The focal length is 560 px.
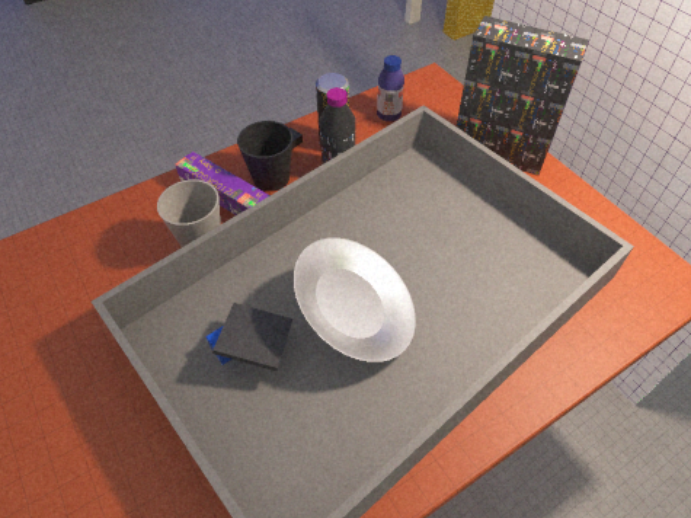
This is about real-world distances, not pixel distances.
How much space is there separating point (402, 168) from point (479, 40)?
24.2 cm

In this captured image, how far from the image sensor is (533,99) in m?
0.83

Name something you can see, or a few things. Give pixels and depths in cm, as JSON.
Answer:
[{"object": "bottle", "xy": [336, 125], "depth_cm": 83.8}, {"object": "plate", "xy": [354, 300], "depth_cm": 75.7}, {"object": "box", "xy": [518, 89], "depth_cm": 83.1}]

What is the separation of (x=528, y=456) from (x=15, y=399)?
3.384ft

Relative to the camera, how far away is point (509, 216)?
88.2 cm

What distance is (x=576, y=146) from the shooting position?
1111mm

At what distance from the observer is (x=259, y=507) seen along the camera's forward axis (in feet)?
2.08

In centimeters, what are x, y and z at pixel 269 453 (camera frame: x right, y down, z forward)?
(-9.0, 23.0, 66.9)

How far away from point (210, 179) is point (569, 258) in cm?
56.7

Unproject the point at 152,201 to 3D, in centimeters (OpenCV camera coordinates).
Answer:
(-31.9, -9.5, 91.2)

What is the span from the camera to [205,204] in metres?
0.84

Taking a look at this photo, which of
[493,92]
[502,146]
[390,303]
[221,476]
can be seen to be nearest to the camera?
[221,476]

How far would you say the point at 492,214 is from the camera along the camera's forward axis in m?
0.88

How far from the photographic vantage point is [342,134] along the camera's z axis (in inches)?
33.40

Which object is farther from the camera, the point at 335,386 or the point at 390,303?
the point at 390,303

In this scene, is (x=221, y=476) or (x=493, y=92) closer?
(x=221, y=476)

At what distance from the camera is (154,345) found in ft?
2.47

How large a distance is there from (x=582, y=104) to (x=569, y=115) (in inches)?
1.71
